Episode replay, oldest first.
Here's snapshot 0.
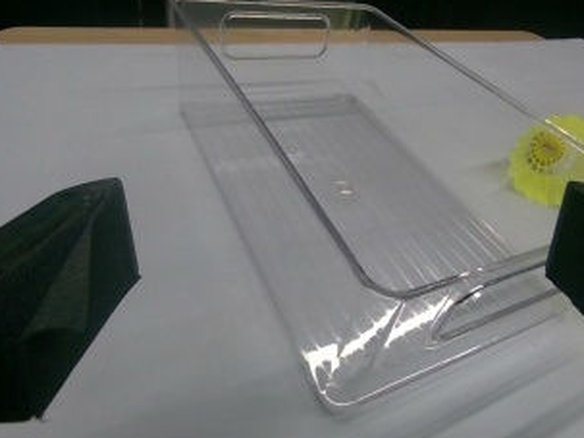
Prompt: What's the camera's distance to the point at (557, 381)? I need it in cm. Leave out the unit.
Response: 18.5

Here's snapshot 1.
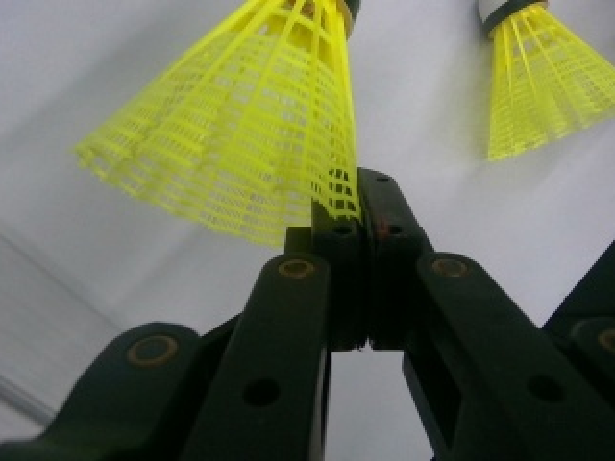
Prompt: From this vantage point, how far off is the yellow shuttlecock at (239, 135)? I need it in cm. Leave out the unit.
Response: 9.8

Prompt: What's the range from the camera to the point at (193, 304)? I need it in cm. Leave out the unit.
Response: 17.6

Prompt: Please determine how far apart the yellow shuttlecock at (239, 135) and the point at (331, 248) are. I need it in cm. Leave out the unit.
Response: 3.5

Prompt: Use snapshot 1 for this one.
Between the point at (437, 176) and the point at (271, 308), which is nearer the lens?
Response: point at (271, 308)

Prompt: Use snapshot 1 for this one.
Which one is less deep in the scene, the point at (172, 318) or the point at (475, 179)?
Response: point at (172, 318)

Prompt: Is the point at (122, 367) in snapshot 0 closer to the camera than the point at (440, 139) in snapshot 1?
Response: Yes

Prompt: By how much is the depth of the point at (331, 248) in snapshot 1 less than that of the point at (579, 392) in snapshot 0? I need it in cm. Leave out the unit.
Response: 9.4

